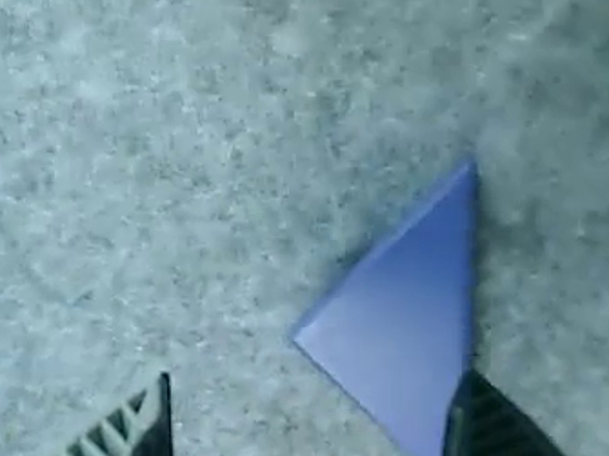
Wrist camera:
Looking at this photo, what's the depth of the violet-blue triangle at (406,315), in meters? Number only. 0.145
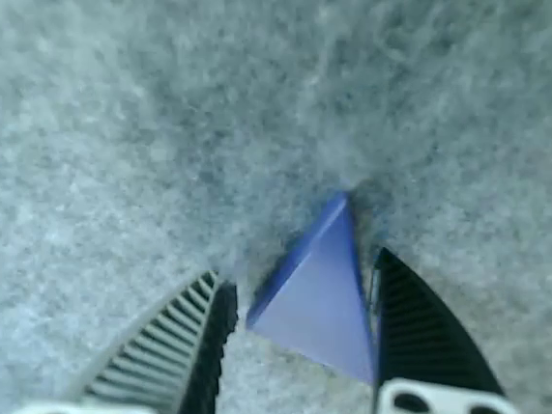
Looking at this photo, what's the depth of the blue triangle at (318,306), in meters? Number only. 0.110
